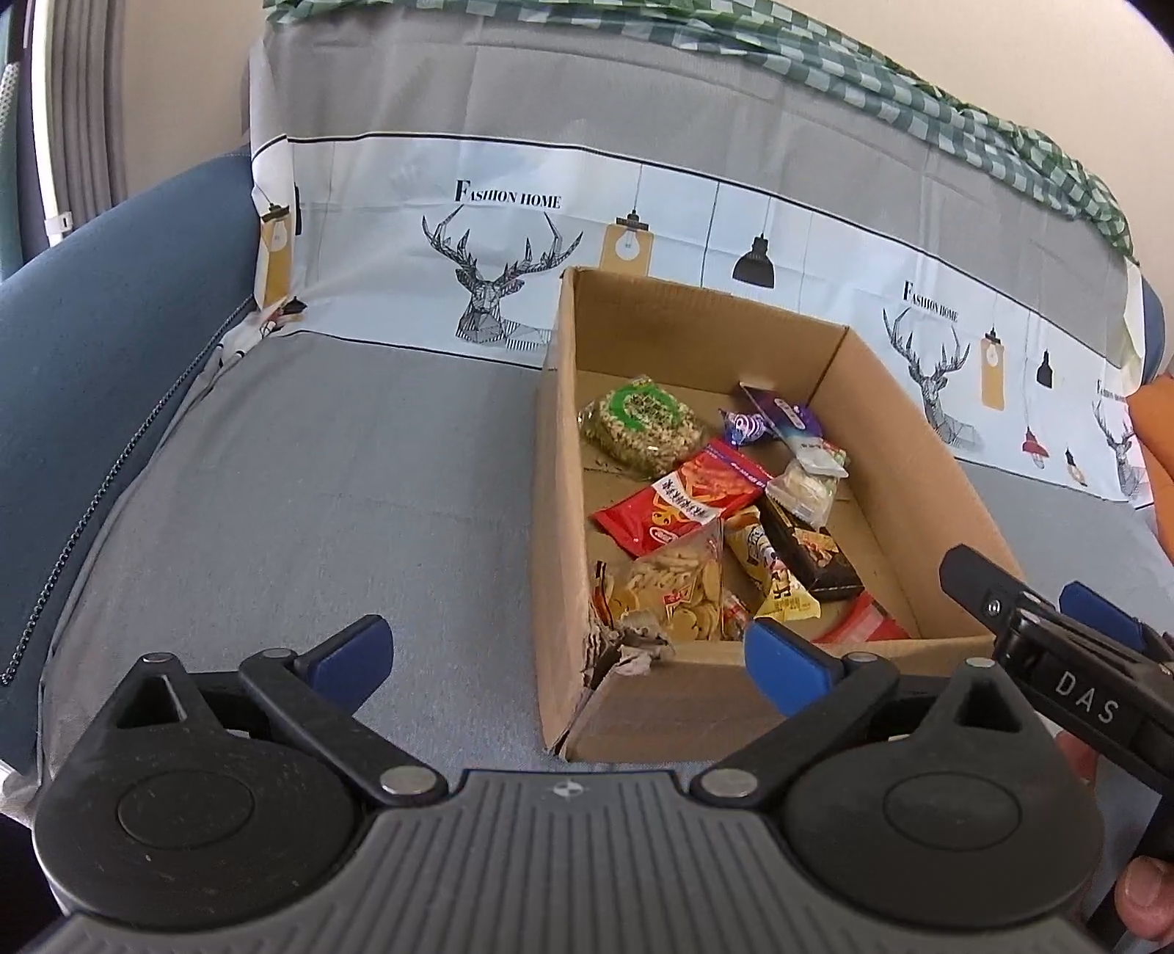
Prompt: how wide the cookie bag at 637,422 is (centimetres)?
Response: 8.4 cm

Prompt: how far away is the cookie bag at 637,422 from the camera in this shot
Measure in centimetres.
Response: 41.8 cm

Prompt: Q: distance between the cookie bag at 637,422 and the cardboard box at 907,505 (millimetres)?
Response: 230 mm

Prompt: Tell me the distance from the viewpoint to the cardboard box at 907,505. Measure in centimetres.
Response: 37.9 cm

